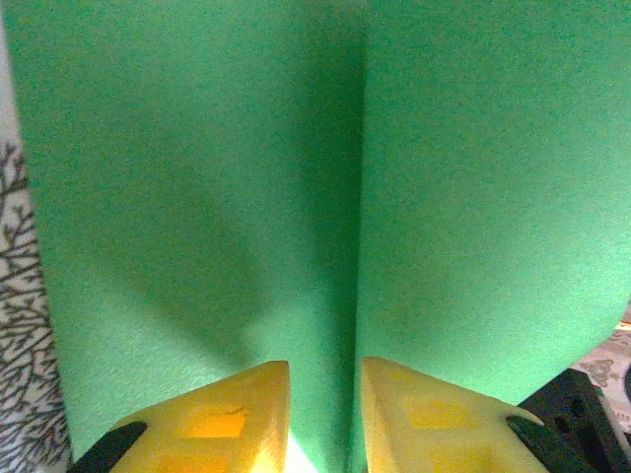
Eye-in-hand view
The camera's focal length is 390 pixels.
Let me know the depth of pixel (294, 162). Answer in metres. -> Close to 0.091 metres.
Let me know the depth of pixel (272, 103). Answer in metres. -> Close to 0.083 metres.
Let me know the depth of pixel (340, 426). Answer in metres. -> Close to 0.131 metres.
Let me know the depth of pixel (498, 326). Answer in metres. -> Close to 0.107 metres.
Let me know the depth of pixel (225, 146). Answer in metres. -> Close to 0.077 metres.
Let me know the depth of pixel (288, 353). Answer in metres. -> Close to 0.105 metres.
